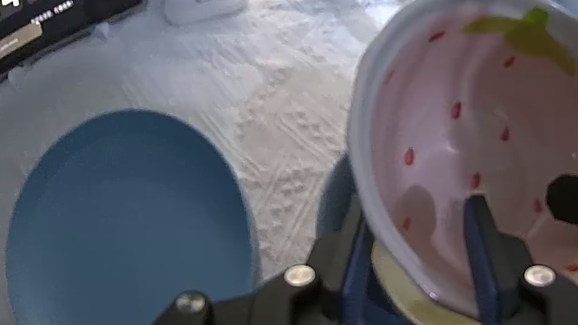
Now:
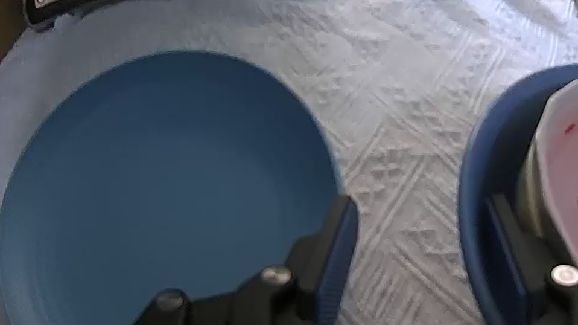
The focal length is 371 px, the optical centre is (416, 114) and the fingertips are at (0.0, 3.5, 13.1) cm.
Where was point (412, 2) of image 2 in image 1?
[316, 21]
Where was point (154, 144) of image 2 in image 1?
[112, 190]
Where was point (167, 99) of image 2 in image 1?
[116, 153]
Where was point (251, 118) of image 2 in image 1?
[182, 162]
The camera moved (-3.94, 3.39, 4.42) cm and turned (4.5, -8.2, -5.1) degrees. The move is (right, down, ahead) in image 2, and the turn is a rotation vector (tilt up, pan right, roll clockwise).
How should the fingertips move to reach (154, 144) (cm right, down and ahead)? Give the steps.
Match in image 1: (112, 190)
Lens distortion: too large to triangulate
Estimated depth: about 16.8 cm
Right of the camera: about -14.6 cm
Down from the camera: about 1.7 cm
Offset = (right, down, depth) - fingertips = (-14.6, 1.7, 16.8) - (0.0, 3.5, 13.1) = (-14.6, -1.8, 3.7) cm
Is that point where the fingertips would close? no
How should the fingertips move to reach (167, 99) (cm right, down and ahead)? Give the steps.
Match in image 1: (116, 153)
Lens distortion: too large to triangulate
Estimated depth: about 17.8 cm
Right of the camera: about -14.3 cm
Down from the camera: about -0.8 cm
Offset = (right, down, depth) - fingertips = (-14.3, -0.8, 17.8) - (0.0, 3.5, 13.1) = (-14.3, -4.3, 4.7) cm
Is that point where the fingertips would close? no
